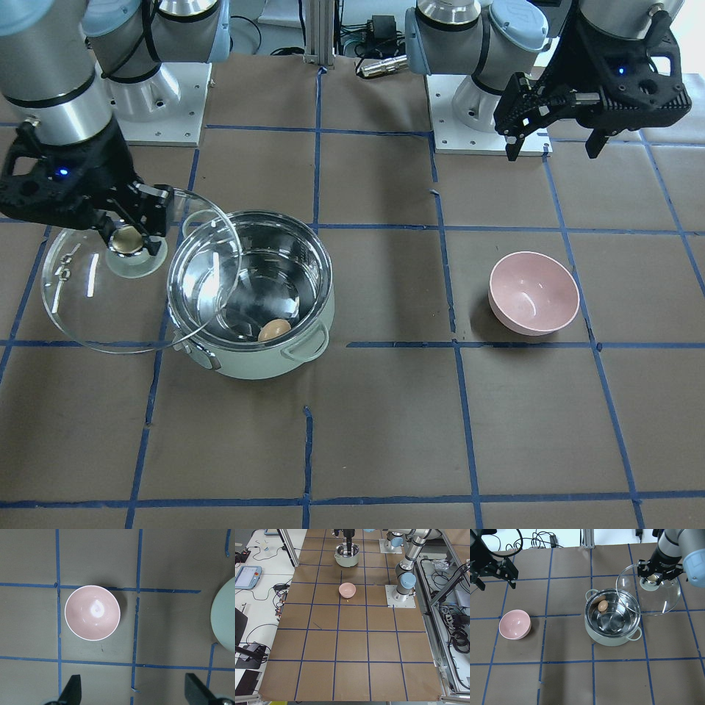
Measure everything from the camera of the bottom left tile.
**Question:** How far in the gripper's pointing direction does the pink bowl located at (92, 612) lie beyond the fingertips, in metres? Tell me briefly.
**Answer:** It's 0.362 m.

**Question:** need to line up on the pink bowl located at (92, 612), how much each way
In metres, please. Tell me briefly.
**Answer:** 0.091 m left and 0.035 m up.

